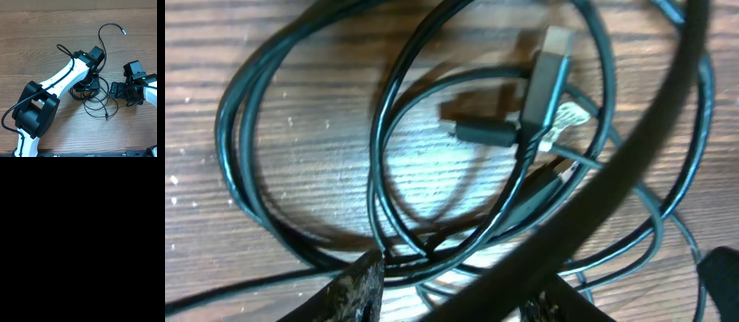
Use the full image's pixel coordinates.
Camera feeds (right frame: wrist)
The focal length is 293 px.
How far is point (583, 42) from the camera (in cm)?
10.0
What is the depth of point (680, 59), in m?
0.105
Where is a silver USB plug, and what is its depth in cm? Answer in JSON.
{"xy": [546, 75], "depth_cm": 8.5}
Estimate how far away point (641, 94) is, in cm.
11.3
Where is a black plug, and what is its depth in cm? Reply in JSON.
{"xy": [479, 133], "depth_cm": 10.2}
